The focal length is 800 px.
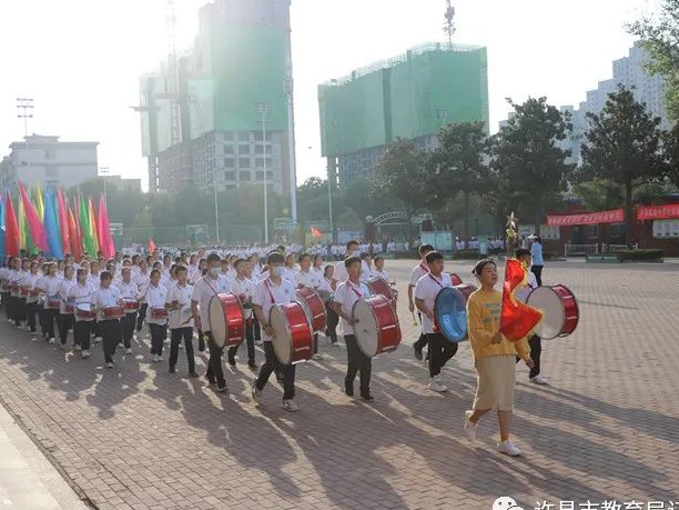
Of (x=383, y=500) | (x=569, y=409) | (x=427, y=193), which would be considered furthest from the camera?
(x=427, y=193)

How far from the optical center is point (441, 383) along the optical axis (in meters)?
9.97

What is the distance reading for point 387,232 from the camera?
70.0 m

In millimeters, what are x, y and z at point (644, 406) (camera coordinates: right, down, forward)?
(3256, 1614, 8621)

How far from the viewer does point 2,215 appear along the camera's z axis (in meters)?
25.5

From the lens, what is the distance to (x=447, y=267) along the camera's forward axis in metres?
39.0

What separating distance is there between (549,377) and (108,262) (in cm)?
1011

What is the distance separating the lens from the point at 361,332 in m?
9.33

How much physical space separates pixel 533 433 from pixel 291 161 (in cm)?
5258

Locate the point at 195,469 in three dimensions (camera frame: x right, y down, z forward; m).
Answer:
(-1.26, 1.87, 6.94)

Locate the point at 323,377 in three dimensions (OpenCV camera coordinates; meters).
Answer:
(-0.23, 1.72, 11.23)

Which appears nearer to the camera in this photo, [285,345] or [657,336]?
[285,345]

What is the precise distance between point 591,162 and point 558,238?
7.48m

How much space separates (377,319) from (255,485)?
3035mm

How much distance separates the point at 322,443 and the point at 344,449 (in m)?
0.31

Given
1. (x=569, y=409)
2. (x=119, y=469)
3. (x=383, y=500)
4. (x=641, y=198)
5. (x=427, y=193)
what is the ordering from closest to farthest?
(x=383, y=500), (x=119, y=469), (x=569, y=409), (x=641, y=198), (x=427, y=193)

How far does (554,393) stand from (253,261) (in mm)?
7518

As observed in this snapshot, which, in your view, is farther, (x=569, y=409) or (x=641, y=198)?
(x=641, y=198)

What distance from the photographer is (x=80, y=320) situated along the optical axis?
46.0 ft

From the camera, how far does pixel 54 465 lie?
7246 millimetres

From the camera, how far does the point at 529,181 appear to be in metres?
43.0

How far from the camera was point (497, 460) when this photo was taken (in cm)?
684

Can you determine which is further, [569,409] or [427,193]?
[427,193]
